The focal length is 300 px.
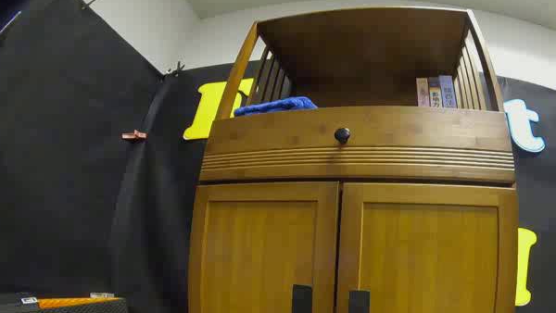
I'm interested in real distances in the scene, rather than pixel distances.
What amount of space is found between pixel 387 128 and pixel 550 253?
913mm

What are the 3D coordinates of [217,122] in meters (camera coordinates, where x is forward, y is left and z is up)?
(0.629, 0.131, 0.086)

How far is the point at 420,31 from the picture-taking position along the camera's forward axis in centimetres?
72.8

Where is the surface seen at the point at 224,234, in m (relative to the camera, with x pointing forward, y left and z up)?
(0.503, 0.098, -0.150)

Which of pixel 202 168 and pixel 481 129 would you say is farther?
pixel 202 168

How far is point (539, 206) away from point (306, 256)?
969mm

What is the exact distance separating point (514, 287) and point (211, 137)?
63.0cm

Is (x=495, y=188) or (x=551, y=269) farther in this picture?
(x=551, y=269)

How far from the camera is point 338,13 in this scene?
2.464 ft

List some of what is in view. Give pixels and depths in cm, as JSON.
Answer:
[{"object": "shut doors", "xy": [356, 308], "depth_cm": 35.1}]

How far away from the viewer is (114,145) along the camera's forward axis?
108.2 centimetres

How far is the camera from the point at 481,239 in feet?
1.122

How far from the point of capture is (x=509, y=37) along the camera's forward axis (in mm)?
1393

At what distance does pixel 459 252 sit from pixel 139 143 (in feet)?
3.957

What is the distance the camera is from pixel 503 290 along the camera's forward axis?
0.291 m

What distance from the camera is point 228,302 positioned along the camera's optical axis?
45.1 centimetres

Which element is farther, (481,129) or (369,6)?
(369,6)

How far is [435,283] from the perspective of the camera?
34.3cm
